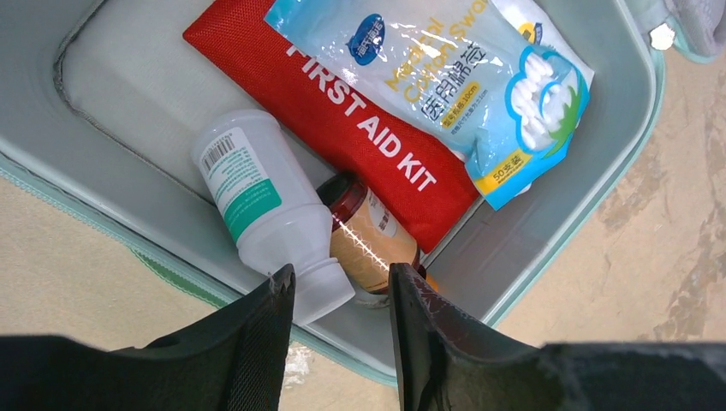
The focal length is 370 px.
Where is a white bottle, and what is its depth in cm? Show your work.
Location: (278, 218)
Edge pixels: (216, 119), (330, 310)
Apparent span = √((330 - 216)² + (310 - 119)²) = 222 px
True span ≈ 10.0 cm
Depth = focal length × true span / apparent span = 370 × 10.0 / 222 = 16.7 cm
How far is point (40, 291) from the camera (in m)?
0.204
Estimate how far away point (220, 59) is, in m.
0.181
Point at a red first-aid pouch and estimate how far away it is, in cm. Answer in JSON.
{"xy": [369, 145], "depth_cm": 21.0}
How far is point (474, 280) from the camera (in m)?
0.226
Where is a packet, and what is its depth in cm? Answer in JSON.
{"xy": [484, 89], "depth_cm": 18.7}
